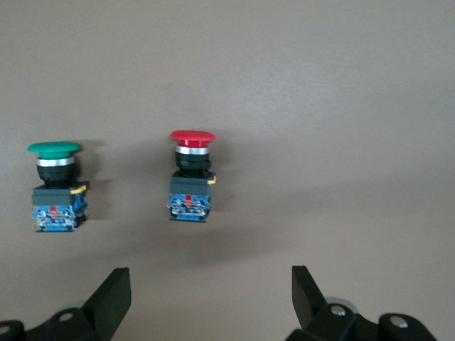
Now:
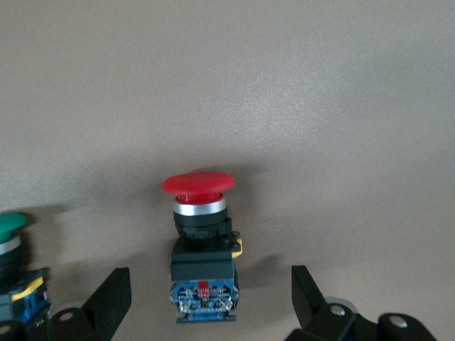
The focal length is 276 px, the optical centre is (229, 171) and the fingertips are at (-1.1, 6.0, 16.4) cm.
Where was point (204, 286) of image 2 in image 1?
[188, 198]
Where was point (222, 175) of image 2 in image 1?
[209, 133]
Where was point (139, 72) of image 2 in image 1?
[163, 60]
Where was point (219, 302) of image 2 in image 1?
[197, 210]
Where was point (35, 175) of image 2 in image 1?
[86, 119]
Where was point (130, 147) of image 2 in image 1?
[151, 108]
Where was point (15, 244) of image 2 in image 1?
[72, 161]
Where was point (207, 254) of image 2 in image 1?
[193, 179]
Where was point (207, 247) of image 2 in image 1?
[193, 175]
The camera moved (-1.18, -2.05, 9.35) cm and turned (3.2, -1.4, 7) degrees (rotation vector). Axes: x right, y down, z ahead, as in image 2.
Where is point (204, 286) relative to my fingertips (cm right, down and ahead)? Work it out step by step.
Same point in image 1: (188, 198)
Lens distortion: small
With the camera's turn undone = (188, 198) rotated by (-3.2, 1.4, -7) degrees = (199, 218)
Parallax in y = 218 - 286 = -68 px
Pixels from centre = 218 - 171 = 47 px
Depth = (focal length × move down - pixels from centre × move ahead) / parallax = (276 × (-2.05) - 47 × 9.35) / (-68) = (-565.8 - 439.45) / (-68) = -1005.25 / (-68) = 14.8 cm
Right of the camera = (x - centre x) × depth / focal length = (204 - 229) × 14.8 / 276 = -1.3 cm
Down from the camera = (y - centre y) × depth / focal length = (286 - 171) × 14.8 / 276 = 6.2 cm
From the fingertips = (right, down, depth) - fingertips = (-1.3, 6.2, 14.8) - (-1.1, 6.0, 16.4) = (-0.2, 0.2, -1.6) cm
Between the fingers? yes
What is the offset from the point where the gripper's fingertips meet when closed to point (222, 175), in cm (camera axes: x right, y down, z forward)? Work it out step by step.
Same point in image 1: (209, 133)
Lens distortion: small
With the camera's turn undone = (209, 133) rotated by (-3.2, 1.4, -7) degrees = (212, 151)
Parallax in y = 151 - 175 = -24 px
Pixels from centre = 151 - 171 = -20 px
Depth = (focal length × move down - pixels from centre × move ahead) / parallax = (276 × (-2.05) - (-20) × 9.35) / (-24) = (-565.8 - (-187)) / (-24) = -378.8 / (-24) = 15.8 cm
Right of the camera = (x - centre x) × depth / focal length = (222 - 229) × 15.8 / 276 = -0.4 cm
Down from the camera = (y - centre y) × depth / focal length = (175 - 171) × 15.8 / 276 = 0.2 cm
From the fingertips = (right, down, depth) - fingertips = (-0.4, 0.2, 15.8) - (-1.1, 6.0, 16.4) = (0.7, -5.8, -0.6) cm
Between the fingers? no
